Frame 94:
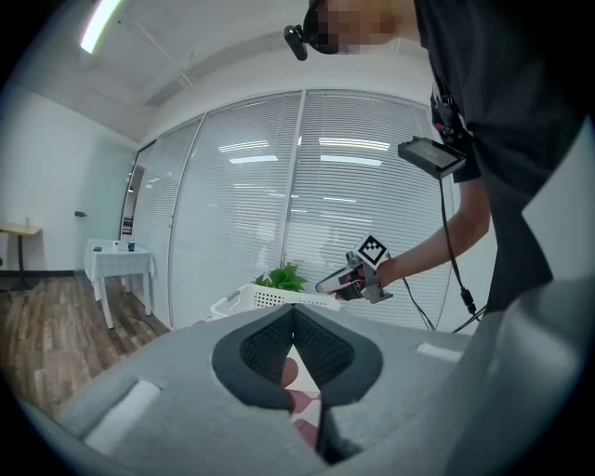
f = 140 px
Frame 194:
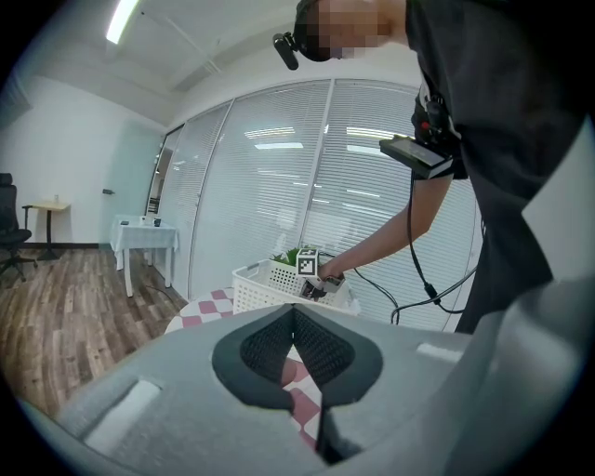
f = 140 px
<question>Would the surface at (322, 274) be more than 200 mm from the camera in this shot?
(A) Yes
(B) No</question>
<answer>A</answer>
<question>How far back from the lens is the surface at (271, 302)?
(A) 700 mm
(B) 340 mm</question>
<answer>B</answer>
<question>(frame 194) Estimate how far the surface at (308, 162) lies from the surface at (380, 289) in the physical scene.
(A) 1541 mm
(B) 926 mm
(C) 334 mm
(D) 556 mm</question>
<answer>B</answer>
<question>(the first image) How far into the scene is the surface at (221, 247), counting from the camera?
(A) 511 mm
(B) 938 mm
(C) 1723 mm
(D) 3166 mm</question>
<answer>B</answer>
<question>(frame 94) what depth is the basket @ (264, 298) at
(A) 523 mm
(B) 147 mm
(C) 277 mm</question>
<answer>A</answer>
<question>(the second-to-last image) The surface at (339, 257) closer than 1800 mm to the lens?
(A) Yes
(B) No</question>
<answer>A</answer>
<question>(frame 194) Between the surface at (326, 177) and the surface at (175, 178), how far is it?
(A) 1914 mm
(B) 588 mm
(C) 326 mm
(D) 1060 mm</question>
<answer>A</answer>
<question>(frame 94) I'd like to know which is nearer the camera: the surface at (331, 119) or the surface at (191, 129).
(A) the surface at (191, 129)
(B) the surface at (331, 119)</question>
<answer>B</answer>
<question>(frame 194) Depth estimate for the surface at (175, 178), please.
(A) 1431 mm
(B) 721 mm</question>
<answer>A</answer>
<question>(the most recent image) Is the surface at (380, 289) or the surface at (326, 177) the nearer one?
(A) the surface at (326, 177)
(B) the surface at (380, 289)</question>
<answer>B</answer>
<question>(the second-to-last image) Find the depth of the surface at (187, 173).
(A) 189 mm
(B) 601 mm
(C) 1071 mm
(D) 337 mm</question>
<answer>C</answer>
